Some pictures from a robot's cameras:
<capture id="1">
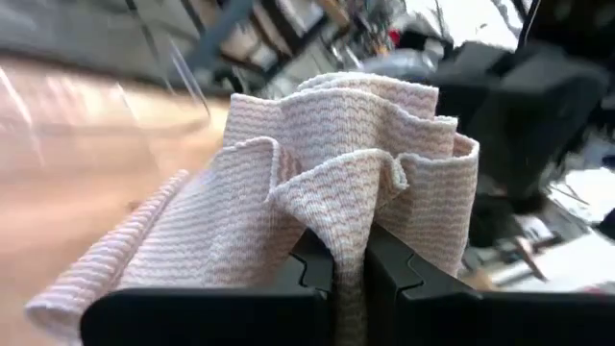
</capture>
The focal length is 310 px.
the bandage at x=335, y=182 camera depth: 8 centimeters
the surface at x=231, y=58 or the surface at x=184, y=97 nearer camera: The surface at x=184, y=97
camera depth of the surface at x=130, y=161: 39 centimeters
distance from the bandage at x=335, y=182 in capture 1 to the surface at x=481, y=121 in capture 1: 9 centimeters
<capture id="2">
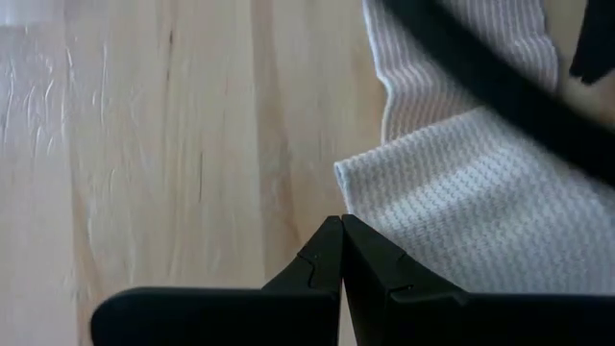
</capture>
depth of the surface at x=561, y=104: 13 centimeters
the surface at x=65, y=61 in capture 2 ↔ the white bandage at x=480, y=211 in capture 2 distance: 19 centimeters
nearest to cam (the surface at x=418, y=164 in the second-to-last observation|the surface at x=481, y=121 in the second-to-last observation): The surface at x=418, y=164 in the second-to-last observation
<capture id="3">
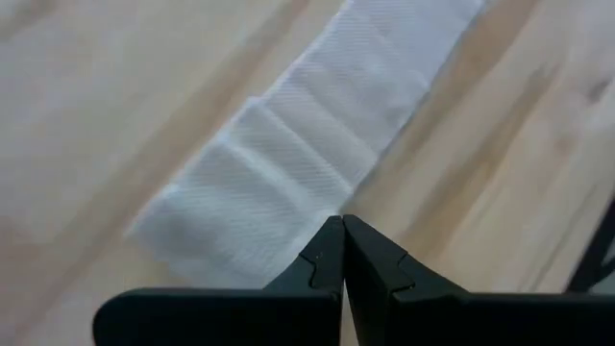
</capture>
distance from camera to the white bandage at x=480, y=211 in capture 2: 12 centimeters
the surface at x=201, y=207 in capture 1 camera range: 10 centimeters
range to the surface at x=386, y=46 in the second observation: 14 centimeters
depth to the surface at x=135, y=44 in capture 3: 16 centimeters
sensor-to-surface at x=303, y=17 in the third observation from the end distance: 165 centimeters
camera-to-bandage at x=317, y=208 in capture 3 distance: 18 centimeters
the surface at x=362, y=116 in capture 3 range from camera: 19 centimeters
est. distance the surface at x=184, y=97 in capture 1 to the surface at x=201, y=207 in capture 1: 51 centimeters
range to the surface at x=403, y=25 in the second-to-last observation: 14 centimeters
